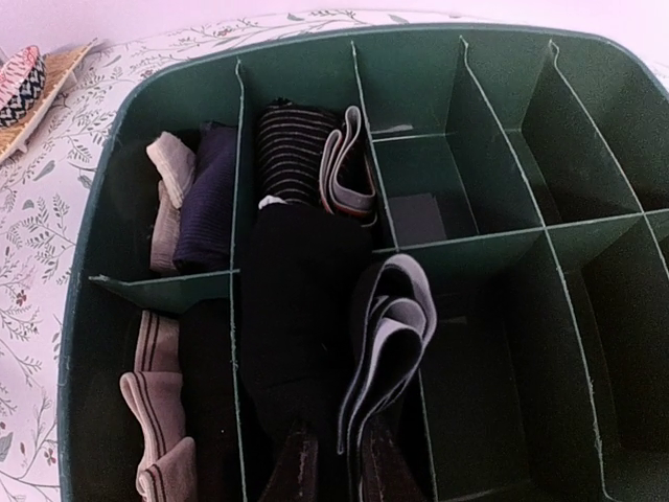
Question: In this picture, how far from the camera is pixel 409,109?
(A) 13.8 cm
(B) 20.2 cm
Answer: B

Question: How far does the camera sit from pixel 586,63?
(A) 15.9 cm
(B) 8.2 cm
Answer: A

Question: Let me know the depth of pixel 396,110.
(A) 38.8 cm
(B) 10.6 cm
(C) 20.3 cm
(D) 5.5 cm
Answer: C

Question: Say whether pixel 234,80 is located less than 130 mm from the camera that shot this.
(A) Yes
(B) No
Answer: B

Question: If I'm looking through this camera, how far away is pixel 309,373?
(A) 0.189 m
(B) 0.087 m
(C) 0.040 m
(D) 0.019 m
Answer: B

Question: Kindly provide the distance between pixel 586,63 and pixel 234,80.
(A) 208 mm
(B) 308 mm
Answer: A

